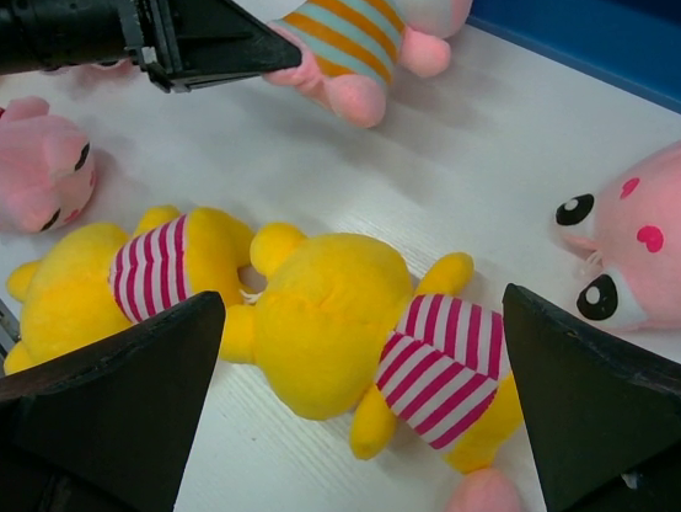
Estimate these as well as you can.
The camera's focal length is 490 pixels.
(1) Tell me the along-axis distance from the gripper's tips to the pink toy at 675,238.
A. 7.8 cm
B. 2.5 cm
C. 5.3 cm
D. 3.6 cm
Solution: A
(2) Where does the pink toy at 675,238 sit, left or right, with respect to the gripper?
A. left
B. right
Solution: B
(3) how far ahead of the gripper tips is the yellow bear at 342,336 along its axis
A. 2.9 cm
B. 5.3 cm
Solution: B
